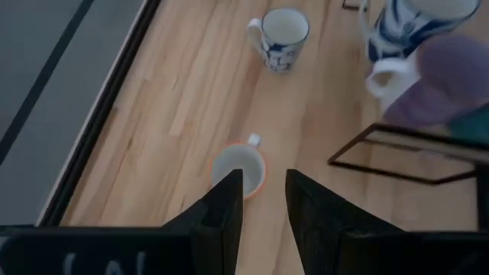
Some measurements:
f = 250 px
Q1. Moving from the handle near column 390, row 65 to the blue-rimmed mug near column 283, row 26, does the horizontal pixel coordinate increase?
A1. no

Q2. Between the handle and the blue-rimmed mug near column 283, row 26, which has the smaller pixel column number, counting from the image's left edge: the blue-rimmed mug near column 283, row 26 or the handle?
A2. the blue-rimmed mug

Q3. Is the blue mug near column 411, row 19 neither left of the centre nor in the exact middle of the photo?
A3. yes

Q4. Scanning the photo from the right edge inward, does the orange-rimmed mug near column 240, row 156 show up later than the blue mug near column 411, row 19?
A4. yes

